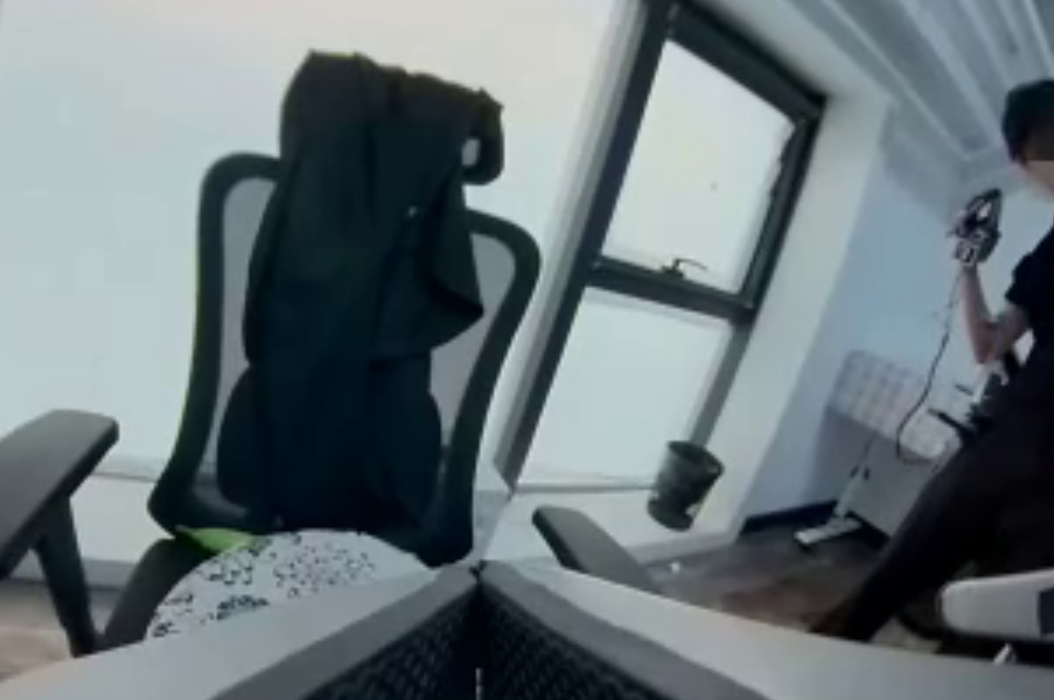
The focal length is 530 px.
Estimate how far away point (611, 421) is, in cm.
180.1
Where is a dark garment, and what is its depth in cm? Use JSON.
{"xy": [358, 278], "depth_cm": 72.8}
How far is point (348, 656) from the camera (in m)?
0.072
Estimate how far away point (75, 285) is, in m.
1.084
